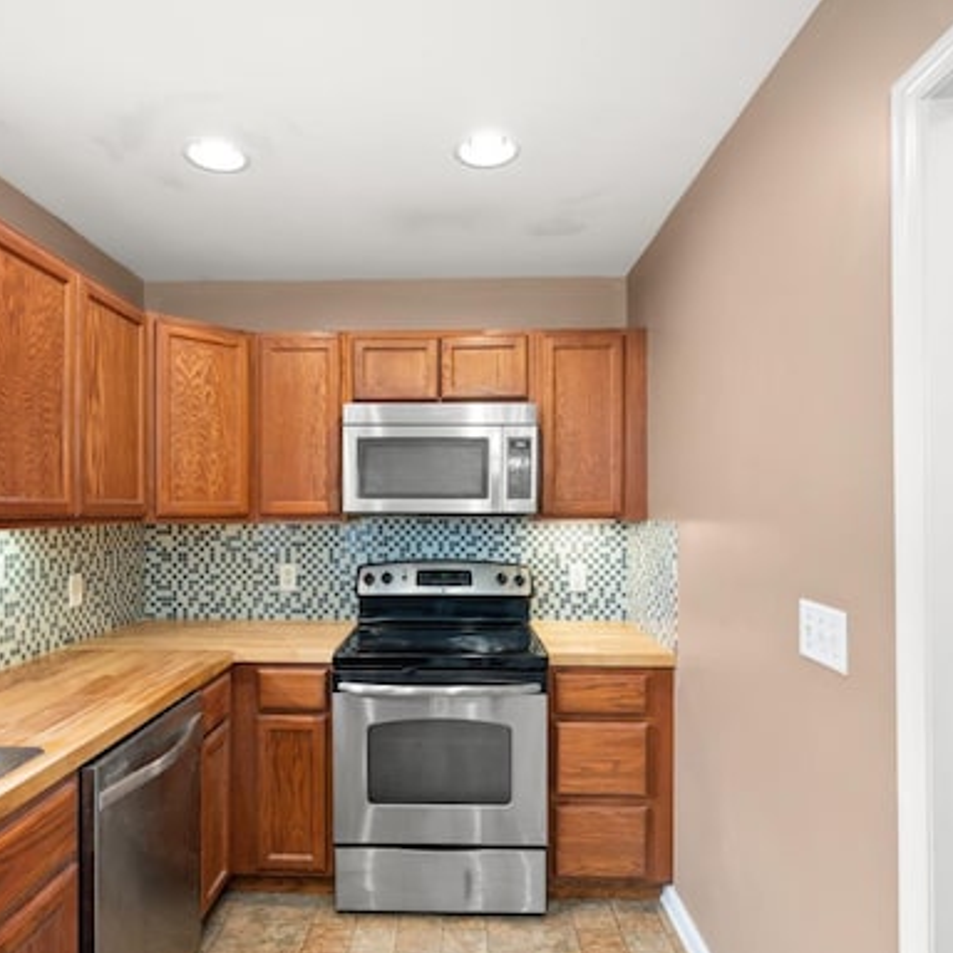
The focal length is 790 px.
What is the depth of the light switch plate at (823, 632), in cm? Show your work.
Edges: (800, 598), (846, 674)
Physical size ≈ 17.6 cm
Size in pixels = √((846 − 800)² + (674 − 598)²) = 89 px
Depth = focal length × physical size / size in pixels = 790 × 17.6 / 89 = 156.2 cm
